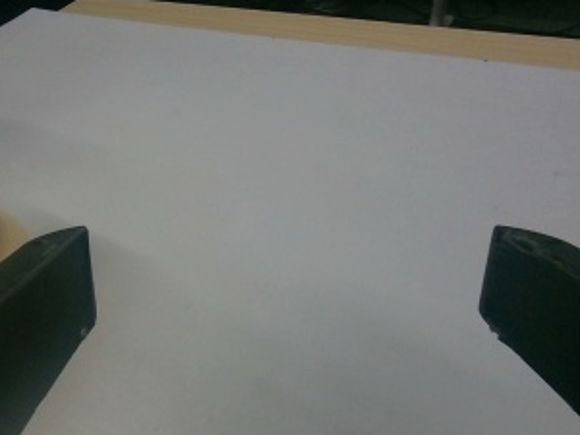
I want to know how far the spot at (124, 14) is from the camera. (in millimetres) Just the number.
563
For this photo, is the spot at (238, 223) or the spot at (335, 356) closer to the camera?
spot at (335, 356)
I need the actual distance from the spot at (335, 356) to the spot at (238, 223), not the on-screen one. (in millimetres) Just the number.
105
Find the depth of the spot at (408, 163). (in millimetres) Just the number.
295
